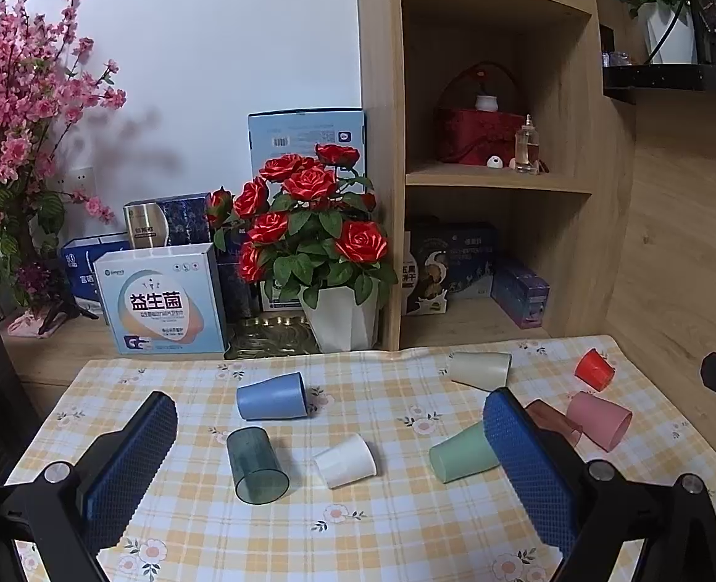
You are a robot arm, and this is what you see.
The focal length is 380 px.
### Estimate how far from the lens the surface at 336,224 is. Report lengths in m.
Estimated at 0.553 metres.

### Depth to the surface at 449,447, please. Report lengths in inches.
Close to 18.0 inches.

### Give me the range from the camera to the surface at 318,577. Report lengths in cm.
Maybe 33.3 centimetres.

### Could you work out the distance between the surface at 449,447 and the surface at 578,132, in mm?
About 666 millimetres.

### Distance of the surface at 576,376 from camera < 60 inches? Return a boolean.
True

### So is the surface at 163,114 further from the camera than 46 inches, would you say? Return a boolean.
False

